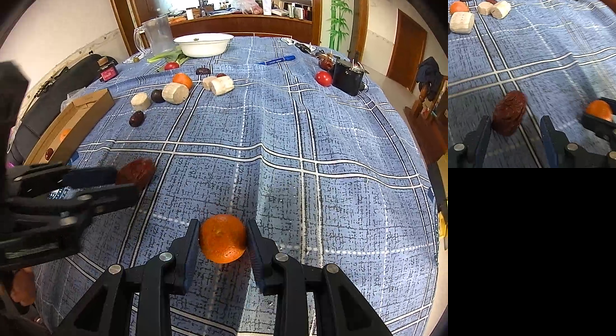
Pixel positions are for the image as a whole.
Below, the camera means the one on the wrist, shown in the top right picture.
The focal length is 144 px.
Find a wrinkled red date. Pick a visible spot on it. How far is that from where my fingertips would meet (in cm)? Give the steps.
Where the fingertips would meet: at (515, 119), depth ≈ 13.1 cm
Wrinkled red date: at (509, 112), depth ≈ 12.0 cm
Forward = object depth − fingertip depth = 12.0 − 13.1 = -1.1 cm
Right of the fingertips ≈ -0.6 cm
Down from the fingertips ≈ -0.9 cm
Straight-line distance = √(forward² + right² + down²) = √((-1.1)² + (-0.6)² + (-0.9)²) = 1.5 cm
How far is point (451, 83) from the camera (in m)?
0.15
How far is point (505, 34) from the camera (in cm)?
20.6
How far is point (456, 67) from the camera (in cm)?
16.6
